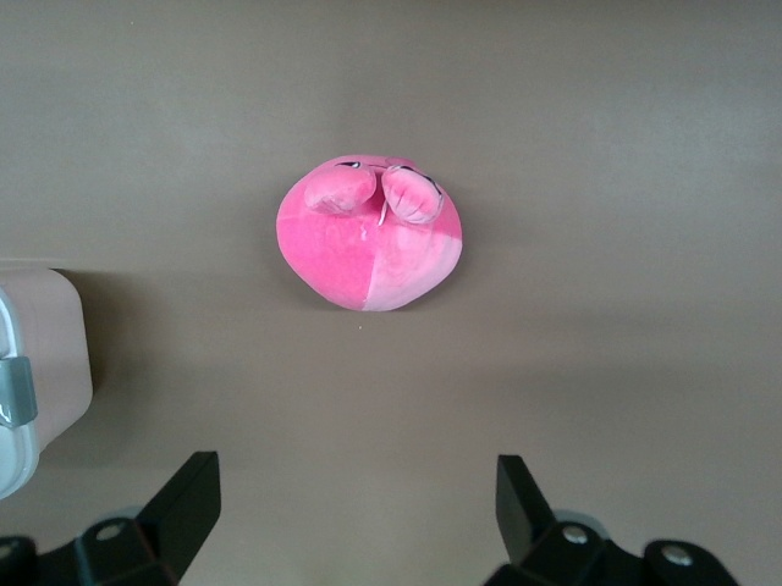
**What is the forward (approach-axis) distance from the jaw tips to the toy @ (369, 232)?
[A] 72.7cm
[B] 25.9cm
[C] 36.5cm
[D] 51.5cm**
B

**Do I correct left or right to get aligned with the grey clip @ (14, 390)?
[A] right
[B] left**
B

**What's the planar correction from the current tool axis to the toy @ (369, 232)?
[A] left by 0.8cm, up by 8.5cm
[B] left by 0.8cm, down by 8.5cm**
A

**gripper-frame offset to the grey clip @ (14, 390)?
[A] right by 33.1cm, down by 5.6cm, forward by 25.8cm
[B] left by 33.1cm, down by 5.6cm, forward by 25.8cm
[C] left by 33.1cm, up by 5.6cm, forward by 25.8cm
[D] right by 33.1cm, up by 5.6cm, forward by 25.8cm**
B

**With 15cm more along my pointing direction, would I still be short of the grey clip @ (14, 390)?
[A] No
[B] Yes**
B

